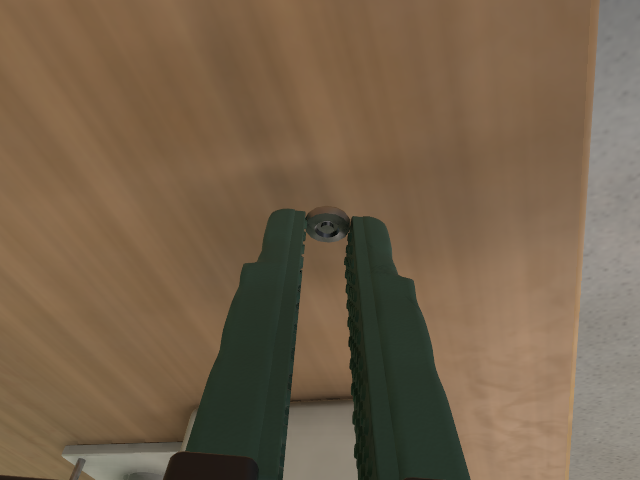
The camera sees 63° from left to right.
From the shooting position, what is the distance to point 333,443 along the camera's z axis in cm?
38.0

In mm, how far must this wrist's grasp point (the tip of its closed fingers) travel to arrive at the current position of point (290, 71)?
86

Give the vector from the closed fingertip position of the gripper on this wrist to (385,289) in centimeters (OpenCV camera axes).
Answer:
(1.3, 1.3, -4.4)

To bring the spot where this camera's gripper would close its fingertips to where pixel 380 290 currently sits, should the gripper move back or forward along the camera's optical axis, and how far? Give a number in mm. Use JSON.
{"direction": "back", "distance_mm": 45}

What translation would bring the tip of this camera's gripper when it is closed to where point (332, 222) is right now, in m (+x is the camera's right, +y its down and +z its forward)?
(0.002, -0.004, -0.003)

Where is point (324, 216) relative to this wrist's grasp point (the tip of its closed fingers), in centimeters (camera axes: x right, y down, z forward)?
(-0.1, -0.6, -0.7)

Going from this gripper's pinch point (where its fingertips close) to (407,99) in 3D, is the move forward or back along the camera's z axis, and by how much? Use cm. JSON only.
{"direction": "forward", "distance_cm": 5.3}

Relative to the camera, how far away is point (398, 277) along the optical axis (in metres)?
0.13

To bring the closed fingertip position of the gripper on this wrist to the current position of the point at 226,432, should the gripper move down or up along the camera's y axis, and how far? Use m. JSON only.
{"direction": "down", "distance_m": 0.030}

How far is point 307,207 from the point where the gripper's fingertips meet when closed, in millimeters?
104

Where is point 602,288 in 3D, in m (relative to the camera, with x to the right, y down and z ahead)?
(0.828, 0.142, 1.540)

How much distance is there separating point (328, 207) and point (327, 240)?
0.043 ft

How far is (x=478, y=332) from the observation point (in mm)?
331

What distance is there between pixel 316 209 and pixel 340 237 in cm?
1.3

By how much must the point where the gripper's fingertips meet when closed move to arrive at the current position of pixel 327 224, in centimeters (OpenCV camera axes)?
(0.0, -0.4, -0.4)

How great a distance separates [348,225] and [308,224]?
0.041 ft

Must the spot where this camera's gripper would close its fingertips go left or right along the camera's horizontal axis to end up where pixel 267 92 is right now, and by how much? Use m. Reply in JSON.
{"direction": "left", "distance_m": 0.025}

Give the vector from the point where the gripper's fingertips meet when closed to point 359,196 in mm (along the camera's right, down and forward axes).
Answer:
(18, -21, 94)

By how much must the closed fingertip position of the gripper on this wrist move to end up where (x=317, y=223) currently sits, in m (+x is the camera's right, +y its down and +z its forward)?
(-0.003, -0.004, -0.005)

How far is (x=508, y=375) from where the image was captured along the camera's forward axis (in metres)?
0.36
